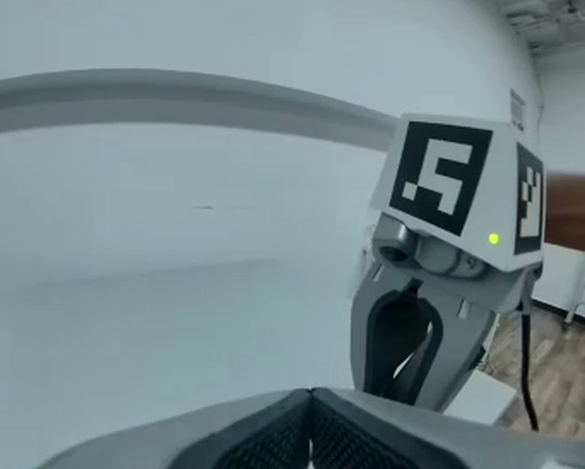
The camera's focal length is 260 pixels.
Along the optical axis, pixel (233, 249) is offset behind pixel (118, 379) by 826mm.
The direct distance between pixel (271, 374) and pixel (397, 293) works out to 313mm.
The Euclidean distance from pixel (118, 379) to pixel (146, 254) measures 756mm.
